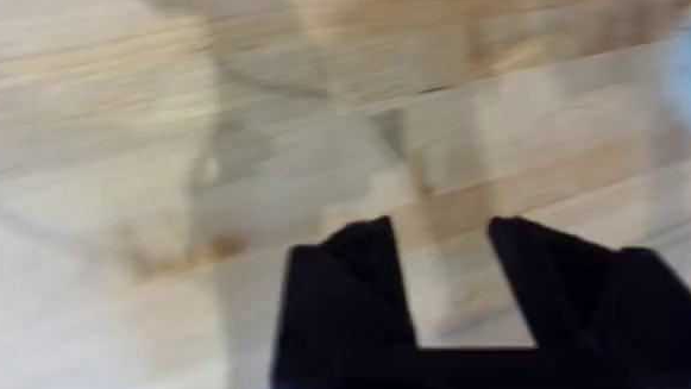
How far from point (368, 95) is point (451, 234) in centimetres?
15.2

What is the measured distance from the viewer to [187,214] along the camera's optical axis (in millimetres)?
298

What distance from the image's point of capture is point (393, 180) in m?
0.351

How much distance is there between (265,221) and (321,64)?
0.120 metres

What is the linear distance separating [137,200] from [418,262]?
23.4 centimetres

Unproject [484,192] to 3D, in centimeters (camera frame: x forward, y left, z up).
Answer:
(39.1, -12.5, 0.2)

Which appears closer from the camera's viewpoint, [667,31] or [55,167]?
[55,167]

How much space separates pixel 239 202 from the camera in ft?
1.015

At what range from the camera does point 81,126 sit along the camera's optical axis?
10.17 inches

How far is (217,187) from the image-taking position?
11.80 inches

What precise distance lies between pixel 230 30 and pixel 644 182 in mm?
451

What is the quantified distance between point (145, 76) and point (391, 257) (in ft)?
0.648

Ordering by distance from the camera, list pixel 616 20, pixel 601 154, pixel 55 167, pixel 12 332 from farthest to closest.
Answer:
pixel 601 154, pixel 616 20, pixel 12 332, pixel 55 167

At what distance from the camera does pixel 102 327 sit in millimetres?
301

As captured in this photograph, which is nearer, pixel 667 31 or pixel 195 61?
pixel 195 61

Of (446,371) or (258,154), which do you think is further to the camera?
(258,154)

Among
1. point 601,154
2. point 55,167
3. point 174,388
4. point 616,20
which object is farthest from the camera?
point 601,154

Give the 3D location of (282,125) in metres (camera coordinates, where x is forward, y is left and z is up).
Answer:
(0.304, 0.044, 0.048)

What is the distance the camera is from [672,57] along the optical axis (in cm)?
43.1

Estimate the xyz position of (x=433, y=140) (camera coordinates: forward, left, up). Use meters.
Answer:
(0.354, -0.072, 0.044)

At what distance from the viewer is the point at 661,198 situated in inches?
19.30

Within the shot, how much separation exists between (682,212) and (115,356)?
60.4 centimetres

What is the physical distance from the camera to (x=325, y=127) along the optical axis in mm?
316
